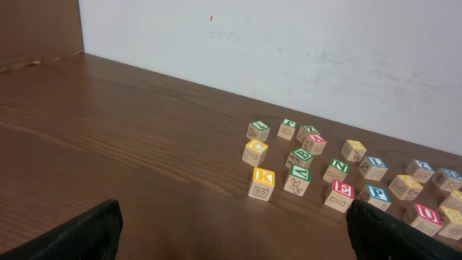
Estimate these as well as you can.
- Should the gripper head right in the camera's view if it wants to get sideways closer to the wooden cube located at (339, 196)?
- yes
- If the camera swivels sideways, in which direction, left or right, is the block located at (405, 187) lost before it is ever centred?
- left
